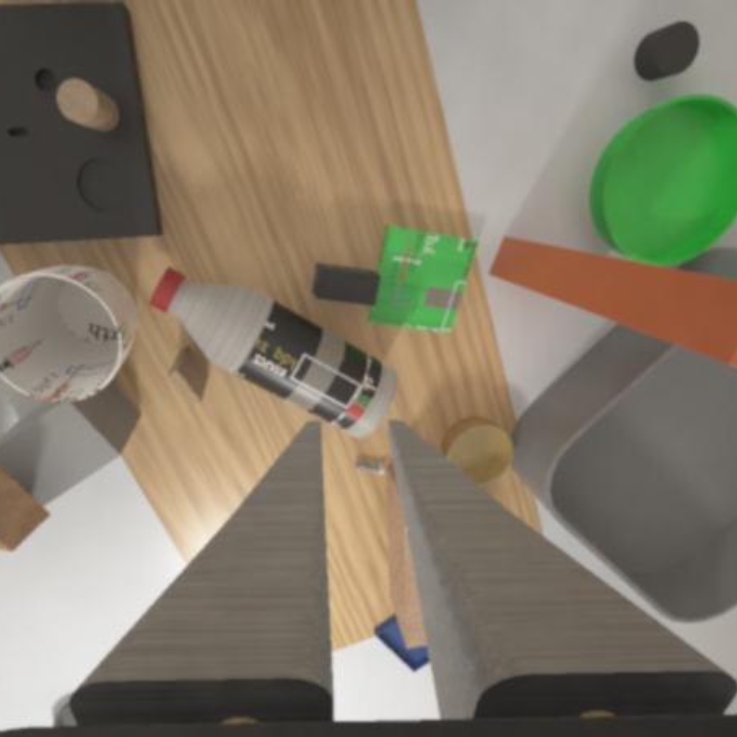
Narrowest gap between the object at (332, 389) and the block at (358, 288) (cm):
1.6 cm
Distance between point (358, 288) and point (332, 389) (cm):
7.6 cm
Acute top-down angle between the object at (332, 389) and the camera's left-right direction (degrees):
33 deg
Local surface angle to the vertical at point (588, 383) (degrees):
0 deg
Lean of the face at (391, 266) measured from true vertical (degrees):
82 deg
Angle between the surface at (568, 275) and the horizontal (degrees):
90 deg
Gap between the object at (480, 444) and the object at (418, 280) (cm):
7.9 cm
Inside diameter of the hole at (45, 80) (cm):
1.3 cm
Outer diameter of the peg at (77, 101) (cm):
2.1 cm
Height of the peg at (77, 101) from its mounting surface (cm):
4.6 cm
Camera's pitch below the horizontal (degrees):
68 deg
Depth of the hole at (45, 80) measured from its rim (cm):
0.7 cm
